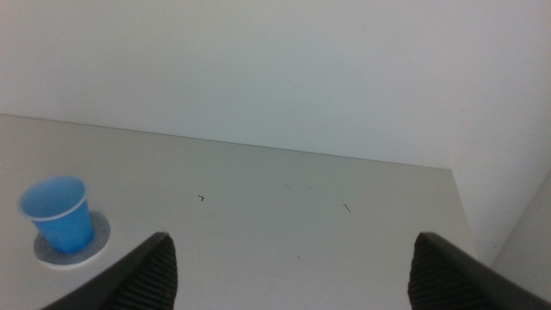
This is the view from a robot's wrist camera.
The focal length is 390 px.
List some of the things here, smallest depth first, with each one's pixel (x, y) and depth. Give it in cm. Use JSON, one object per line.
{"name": "blue plastic cup", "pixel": [57, 206], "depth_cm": 44.8}
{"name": "gray round coaster", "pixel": [45, 253], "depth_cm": 45.7}

